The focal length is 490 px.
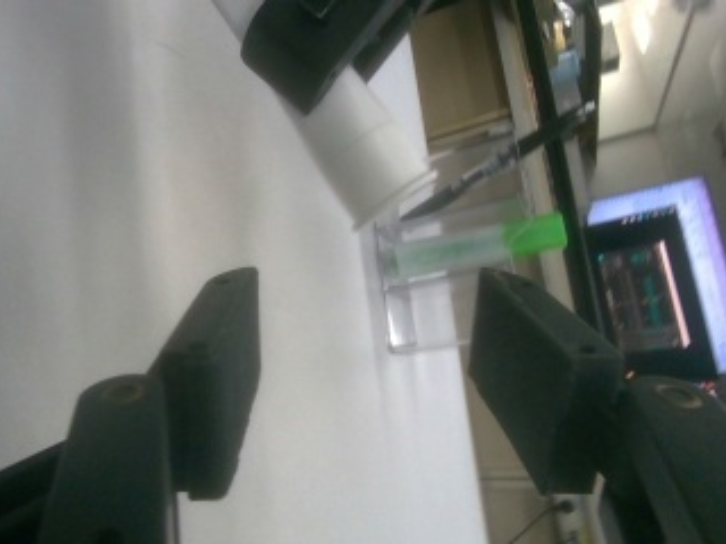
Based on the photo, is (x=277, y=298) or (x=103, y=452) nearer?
(x=103, y=452)

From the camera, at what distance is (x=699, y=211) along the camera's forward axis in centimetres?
247.7

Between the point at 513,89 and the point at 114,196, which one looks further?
the point at 513,89

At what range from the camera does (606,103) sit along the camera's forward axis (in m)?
3.08

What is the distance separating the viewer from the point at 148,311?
0.15 meters

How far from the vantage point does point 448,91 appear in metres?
1.68

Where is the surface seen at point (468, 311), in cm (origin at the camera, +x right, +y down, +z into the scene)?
(6.3, 2.4, 30.8)

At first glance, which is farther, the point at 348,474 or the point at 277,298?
the point at 348,474

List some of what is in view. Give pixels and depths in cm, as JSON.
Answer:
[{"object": "glue stick", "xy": [368, 141], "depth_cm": 13.6}]

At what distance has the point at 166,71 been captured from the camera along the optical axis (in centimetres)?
17.6

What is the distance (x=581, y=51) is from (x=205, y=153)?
2252 millimetres

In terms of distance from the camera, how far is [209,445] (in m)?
0.07

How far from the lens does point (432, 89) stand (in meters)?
1.73

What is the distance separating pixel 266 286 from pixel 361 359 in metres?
0.10

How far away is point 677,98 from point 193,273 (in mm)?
3386

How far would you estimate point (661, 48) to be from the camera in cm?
290.6

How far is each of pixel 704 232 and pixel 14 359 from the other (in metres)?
2.91

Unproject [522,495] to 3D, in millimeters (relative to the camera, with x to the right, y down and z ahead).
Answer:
(522, 737, 1667)
